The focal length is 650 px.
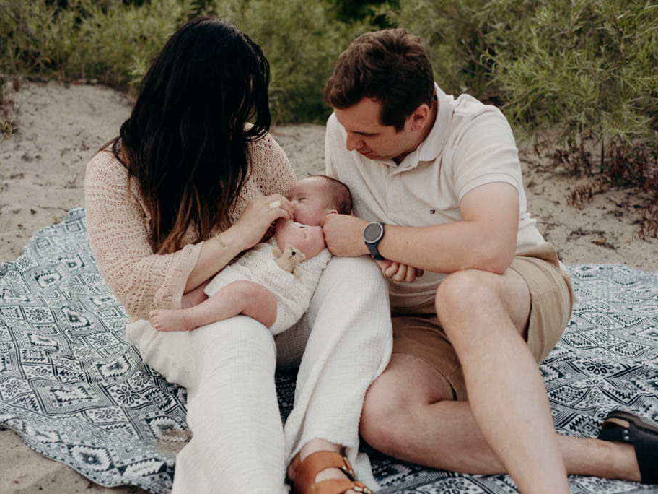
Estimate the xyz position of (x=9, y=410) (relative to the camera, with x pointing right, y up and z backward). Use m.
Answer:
(-1.24, -0.63, -2.48)

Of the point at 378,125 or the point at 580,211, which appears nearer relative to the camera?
the point at 378,125

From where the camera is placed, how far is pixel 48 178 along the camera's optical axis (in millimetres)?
5094

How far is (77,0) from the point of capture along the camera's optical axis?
6.43 meters

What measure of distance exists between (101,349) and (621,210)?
3.79 meters

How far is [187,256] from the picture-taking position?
2383mm

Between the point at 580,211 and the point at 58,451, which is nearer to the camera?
the point at 58,451

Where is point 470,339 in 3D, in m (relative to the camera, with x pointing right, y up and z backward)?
(0.44, -0.29, -2.05)

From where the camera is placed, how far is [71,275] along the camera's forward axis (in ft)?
12.2

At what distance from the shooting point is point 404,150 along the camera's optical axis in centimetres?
259

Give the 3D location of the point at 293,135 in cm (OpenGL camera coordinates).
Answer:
(-35, 110, -639)

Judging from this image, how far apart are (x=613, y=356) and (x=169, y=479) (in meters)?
2.15

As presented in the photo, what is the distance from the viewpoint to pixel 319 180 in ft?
9.19

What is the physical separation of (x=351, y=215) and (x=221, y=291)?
73 cm

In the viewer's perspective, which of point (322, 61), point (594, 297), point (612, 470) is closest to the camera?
point (612, 470)

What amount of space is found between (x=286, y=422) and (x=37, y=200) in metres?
3.27

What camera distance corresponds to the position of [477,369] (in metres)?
2.01

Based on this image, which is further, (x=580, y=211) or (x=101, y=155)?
(x=580, y=211)

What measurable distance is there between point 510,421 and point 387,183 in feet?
3.78

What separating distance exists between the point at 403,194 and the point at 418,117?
0.33 m

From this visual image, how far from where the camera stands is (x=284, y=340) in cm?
269

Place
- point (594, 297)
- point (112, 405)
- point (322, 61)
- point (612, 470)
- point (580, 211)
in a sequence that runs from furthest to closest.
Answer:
point (322, 61) > point (580, 211) > point (594, 297) > point (112, 405) > point (612, 470)

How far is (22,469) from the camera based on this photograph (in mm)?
2228
